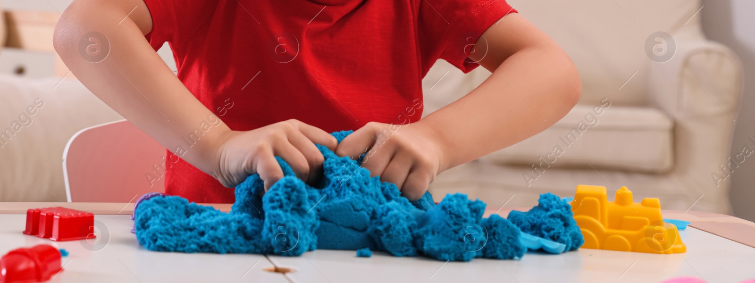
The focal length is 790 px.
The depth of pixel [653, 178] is 2.14 meters.
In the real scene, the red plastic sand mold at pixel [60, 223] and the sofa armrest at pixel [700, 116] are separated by 1.82 meters, point to point.
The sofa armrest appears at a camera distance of 2.09 meters.
